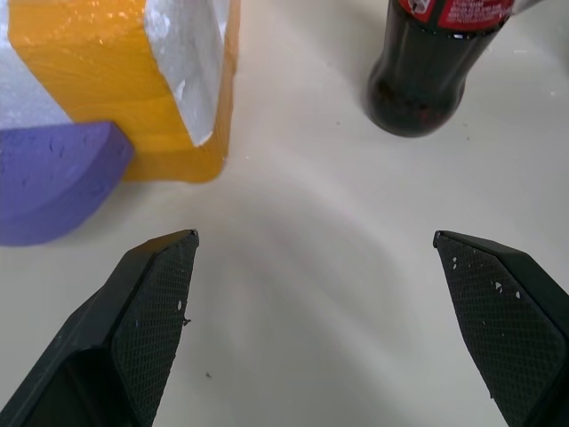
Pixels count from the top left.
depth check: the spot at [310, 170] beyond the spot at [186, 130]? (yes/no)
Yes

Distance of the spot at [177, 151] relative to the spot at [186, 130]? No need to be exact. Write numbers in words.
Twenty millimetres

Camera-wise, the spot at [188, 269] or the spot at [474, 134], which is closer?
The spot at [188, 269]

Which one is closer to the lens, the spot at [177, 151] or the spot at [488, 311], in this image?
The spot at [488, 311]

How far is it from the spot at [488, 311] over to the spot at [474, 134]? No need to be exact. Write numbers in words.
One hundred fifty-three millimetres

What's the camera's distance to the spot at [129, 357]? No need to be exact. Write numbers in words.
Sixty-two millimetres

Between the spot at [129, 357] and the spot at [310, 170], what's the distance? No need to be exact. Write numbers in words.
One hundred forty-five millimetres

